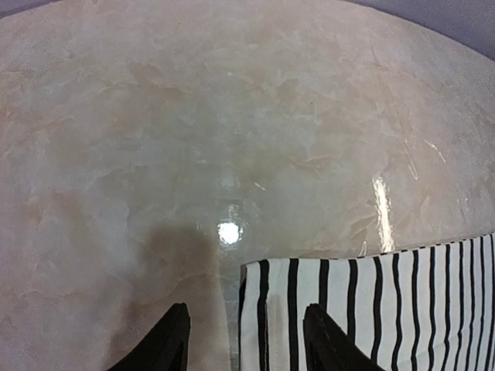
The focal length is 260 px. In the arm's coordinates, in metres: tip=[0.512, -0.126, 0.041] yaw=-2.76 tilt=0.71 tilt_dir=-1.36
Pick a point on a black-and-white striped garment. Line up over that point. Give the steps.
Black-and-white striped garment: at (414, 308)
Spot straight below the gripper: (235, 299)
Offset right in the image ≈ 0.126 m
Offset up in the image ≈ -0.022 m
Image right, in the arm's axes = (cos(yaw), sin(yaw)) = (cos(-2.76), sin(-2.76)) = (-0.928, -0.372)
Image up, in the arm's axes = (-sin(yaw), cos(yaw)) = (0.372, -0.928)
Move = offset right * image right + offset up * image up = 0.126 * (-0.928, -0.372) + (-0.022) * (0.372, -0.928) = (-0.125, -0.026) m
New position = tip + move = (0.512, -0.126) + (-0.125, -0.026) = (0.387, -0.152) m
Length of the move = sqrt((-0.125)^2 + (-0.026)^2) = 0.128 m
Already lined up (within 0.02 m)? 0.128 >= 0.02, so no
